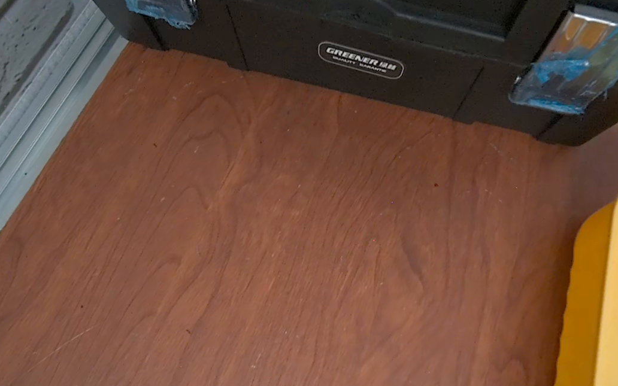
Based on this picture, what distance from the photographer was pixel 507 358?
27.0cm

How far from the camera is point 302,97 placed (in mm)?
336

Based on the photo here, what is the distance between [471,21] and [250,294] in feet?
0.724

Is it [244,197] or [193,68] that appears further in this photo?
[193,68]

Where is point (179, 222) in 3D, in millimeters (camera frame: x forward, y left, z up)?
(314, 93, -20)

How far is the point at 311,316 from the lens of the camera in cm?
28.9

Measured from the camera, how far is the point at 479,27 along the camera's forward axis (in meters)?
0.211

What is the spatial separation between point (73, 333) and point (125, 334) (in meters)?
0.034

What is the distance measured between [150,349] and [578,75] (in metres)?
0.312

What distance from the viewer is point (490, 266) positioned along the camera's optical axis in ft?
0.946

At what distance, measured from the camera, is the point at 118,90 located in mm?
347

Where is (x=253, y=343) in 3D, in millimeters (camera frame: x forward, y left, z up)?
(287, 36, -97)

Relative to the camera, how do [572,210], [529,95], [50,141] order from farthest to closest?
[50,141], [572,210], [529,95]

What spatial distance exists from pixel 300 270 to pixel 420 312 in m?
0.091

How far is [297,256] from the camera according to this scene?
301mm

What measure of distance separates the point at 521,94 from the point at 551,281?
13.7 cm

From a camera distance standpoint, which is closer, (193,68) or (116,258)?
(116,258)

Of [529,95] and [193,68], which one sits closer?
[529,95]

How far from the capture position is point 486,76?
24.8 cm

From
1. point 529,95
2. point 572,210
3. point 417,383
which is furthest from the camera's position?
point 572,210

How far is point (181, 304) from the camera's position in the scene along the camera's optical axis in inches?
11.73

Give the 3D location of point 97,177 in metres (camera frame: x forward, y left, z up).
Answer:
(0.329, 0.157, 0.011)

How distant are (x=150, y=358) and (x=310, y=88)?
0.220m
